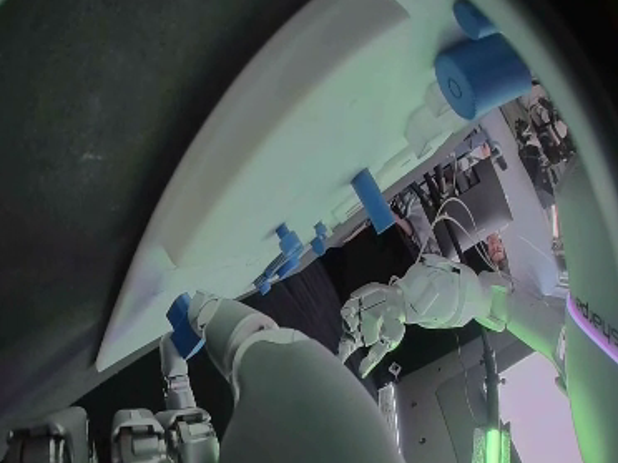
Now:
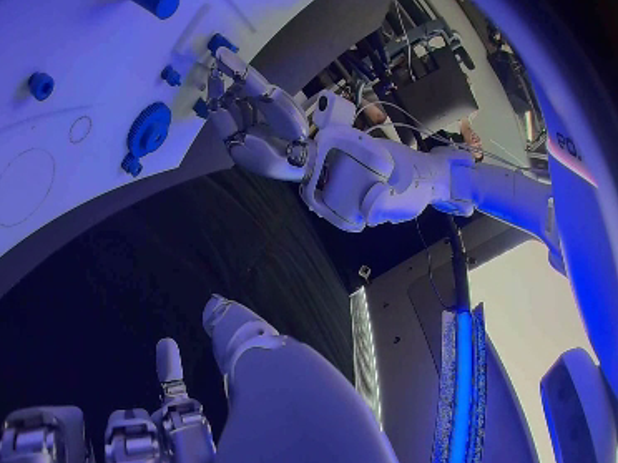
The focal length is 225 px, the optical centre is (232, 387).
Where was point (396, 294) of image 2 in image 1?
[424, 394]
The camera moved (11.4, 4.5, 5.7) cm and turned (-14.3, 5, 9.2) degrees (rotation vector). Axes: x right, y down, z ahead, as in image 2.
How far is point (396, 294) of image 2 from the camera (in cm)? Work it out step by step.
Same point in image 1: (424, 394)
Lens distortion: too large to triangulate
Estimated depth ≈ 201.6 cm
